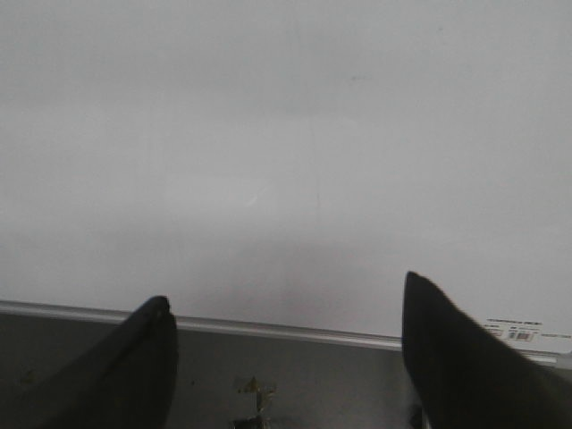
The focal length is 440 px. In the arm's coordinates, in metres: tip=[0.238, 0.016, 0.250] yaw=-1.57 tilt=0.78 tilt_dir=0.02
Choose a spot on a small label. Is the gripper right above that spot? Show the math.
Small label: pixel (518, 332)
Spot straight below the gripper: (300, 392)
Error right in the image ≈ 0.194 m
Error up in the image ≈ 0.036 m
Image right, in the arm's axes = (cos(yaw), sin(yaw)) = (cos(-1.57), sin(-1.57)) = (0.001, -1.000)
Image up, in the arm's axes = (-sin(yaw), cos(yaw)) = (1.000, 0.001)
Move = error right · image right + error up · image up = 0.194 · (0.001, -1.000) + 0.036 · (1.000, 0.001) = (0.036, -0.194) m
New position = tip + move = (0.238, 0.016) + (0.036, -0.194) = (0.274, -0.178) m
Distance to move = √(0.036² + (-0.194)²) = 0.197 m
Lined up (within 0.02 m)? 0.197 ≥ 0.02, so no
